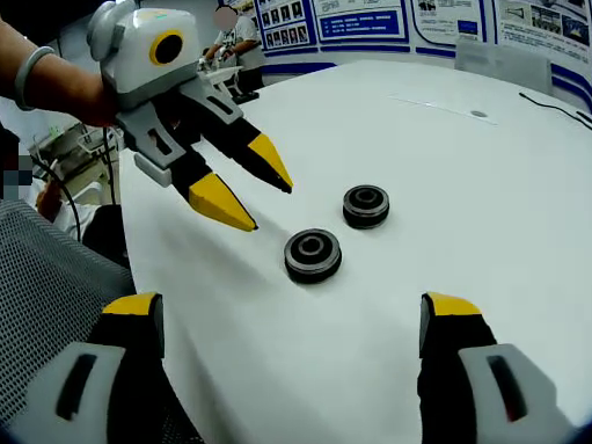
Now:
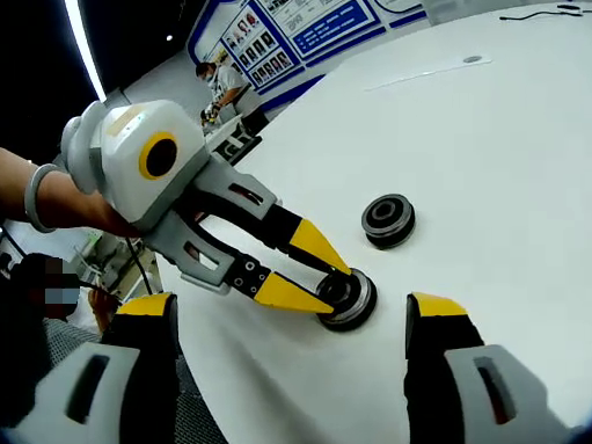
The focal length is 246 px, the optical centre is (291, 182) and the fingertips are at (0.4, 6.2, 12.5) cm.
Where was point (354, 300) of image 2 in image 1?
[322, 259]
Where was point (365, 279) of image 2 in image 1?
[336, 245]
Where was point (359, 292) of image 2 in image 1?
[329, 254]
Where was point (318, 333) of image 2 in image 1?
[275, 275]
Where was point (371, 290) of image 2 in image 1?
[338, 255]
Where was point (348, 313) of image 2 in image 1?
[311, 267]
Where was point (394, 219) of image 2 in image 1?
[373, 206]
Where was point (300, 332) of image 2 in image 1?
[256, 268]
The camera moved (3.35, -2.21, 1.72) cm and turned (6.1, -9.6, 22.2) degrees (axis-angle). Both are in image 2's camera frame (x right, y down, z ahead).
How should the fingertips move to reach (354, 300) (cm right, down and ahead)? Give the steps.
Same point in image 1: (322, 259)
Lens distortion: too large to triangulate
Depth by eye: about 13.5 cm
Right of the camera: about 3.9 cm
Down from the camera: about 7.2 cm
From the fingertips = (right, down, depth) - fingertips = (3.9, 7.2, 13.5) - (0.4, 6.2, 12.5) = (3.5, 1.0, 1.0) cm
Would closing now pinch that exact spot? maybe
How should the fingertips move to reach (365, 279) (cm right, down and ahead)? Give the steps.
Same point in image 1: (336, 245)
Lens distortion: too large to triangulate
Depth by eye: about 14.4 cm
Right of the camera: about 4.7 cm
Down from the camera: about 6.2 cm
From the fingertips = (right, down, depth) - fingertips = (4.7, 6.2, 14.4) - (0.4, 6.2, 12.5) = (4.3, 0.0, 1.9) cm
Would closing now pinch that exact spot? no
